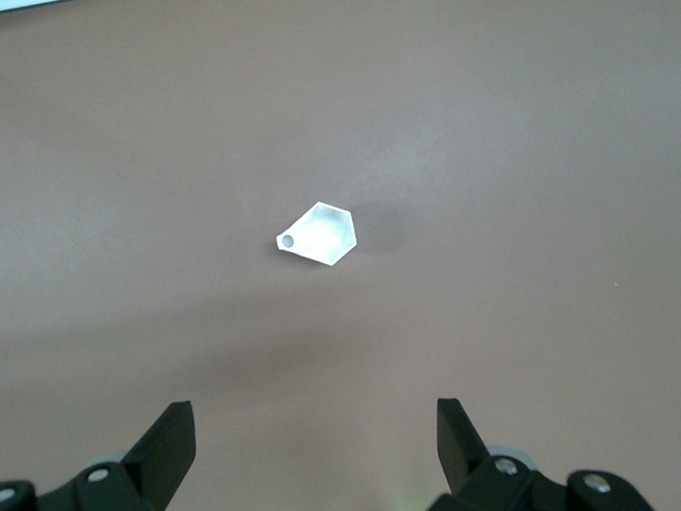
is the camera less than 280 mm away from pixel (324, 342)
nope
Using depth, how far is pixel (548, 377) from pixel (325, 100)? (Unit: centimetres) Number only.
57.5
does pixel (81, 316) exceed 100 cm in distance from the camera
nope
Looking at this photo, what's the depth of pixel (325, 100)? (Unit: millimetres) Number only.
635
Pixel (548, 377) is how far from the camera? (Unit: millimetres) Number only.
676
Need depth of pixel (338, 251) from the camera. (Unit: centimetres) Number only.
63.3
